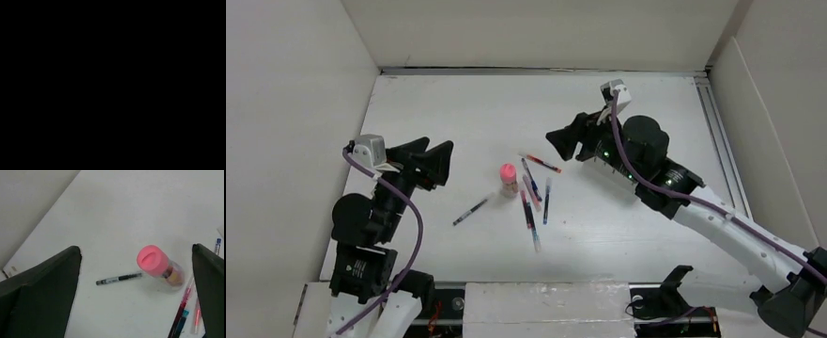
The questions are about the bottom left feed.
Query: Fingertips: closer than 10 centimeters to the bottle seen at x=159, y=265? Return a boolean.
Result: false
